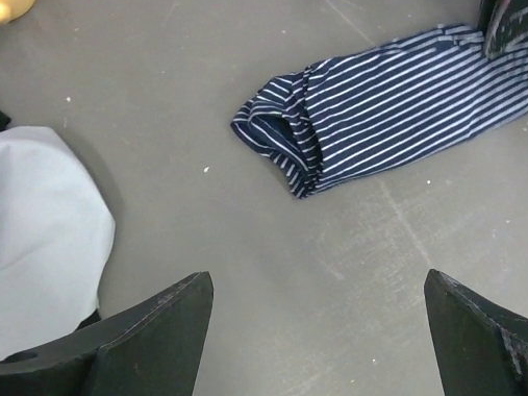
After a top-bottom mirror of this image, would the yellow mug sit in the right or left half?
left
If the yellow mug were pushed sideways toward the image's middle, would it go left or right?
right
